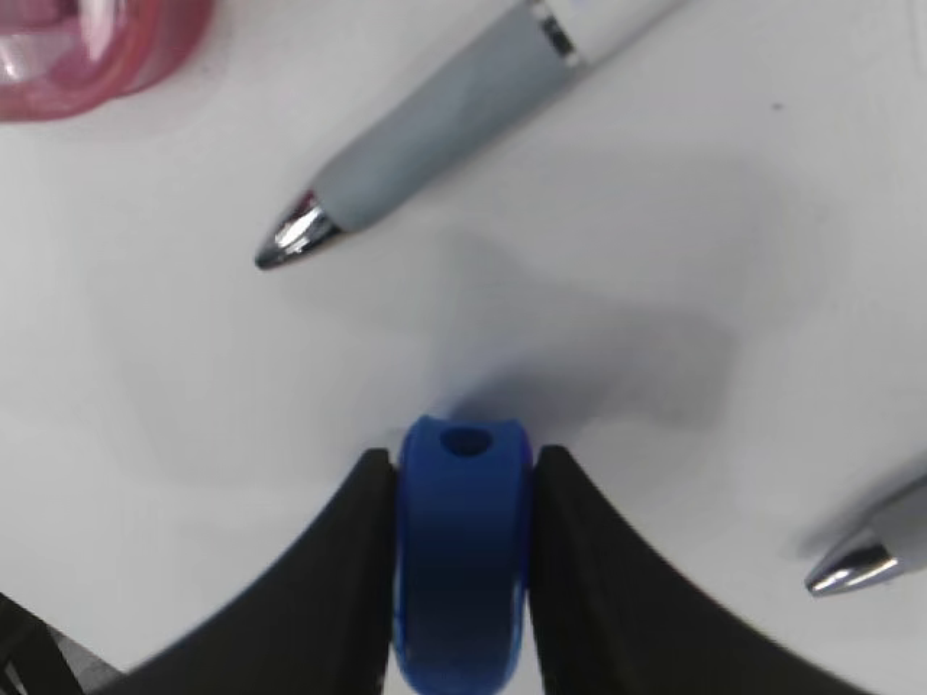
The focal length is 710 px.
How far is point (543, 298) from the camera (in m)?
0.12
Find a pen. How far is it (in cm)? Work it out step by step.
Position in the image: (451, 109)
Edges: (431, 77), (480, 145)
Apparent size = √((480 - 431)² + (145 - 77)²) = 84 px
Real size ≈ 1.1 cm
Distance from the camera = focal length × real size / apparent size = 710 × 1.1 / 84 = 9.3 cm
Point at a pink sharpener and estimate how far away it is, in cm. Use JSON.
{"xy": [80, 49], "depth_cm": 9.0}
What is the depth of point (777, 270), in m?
0.11
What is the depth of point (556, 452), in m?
0.12
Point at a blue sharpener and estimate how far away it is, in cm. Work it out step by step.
Position in the image: (461, 556)
Edges: (395, 554), (528, 559)
Apparent size = √((528 - 395)² + (559 - 554)²) = 133 px
Real size ≈ 1.9 cm
Distance from the camera = focal length × real size / apparent size = 710 × 1.9 / 133 = 10.1 cm
